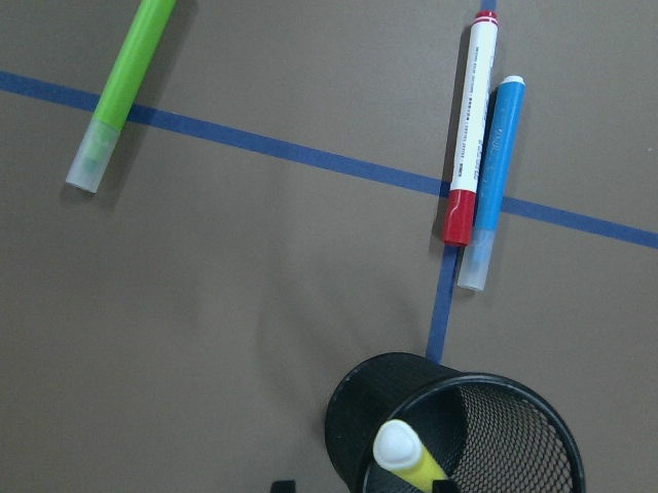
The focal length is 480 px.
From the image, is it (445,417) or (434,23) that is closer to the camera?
(445,417)

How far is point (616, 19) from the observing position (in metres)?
0.318

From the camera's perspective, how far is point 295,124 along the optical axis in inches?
10.83

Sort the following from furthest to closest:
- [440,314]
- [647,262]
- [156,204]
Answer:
[647,262] → [440,314] → [156,204]

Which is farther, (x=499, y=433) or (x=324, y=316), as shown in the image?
(x=324, y=316)

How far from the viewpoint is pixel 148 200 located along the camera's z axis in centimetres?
25.9

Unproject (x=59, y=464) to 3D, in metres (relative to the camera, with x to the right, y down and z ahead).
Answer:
(-0.137, 0.110, 0.240)

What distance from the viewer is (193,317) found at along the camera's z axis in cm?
25.7

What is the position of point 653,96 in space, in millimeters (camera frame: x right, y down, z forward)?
(217, -102, 318)

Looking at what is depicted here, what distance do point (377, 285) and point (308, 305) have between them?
42mm

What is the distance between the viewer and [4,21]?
254 mm

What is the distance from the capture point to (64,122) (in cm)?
25.5

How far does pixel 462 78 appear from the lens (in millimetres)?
296

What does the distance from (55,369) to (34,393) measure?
15mm

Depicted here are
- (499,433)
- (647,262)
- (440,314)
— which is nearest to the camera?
(499,433)

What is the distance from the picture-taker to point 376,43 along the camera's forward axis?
0.944 feet

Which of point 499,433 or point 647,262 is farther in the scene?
point 647,262

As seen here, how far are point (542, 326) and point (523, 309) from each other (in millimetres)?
16

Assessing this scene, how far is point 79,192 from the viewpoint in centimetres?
25.4

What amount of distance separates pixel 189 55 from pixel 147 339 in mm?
159

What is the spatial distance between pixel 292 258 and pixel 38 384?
145mm

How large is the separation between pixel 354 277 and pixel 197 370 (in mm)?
99

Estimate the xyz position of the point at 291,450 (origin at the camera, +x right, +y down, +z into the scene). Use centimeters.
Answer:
(-2.0, 11.0, 26.0)
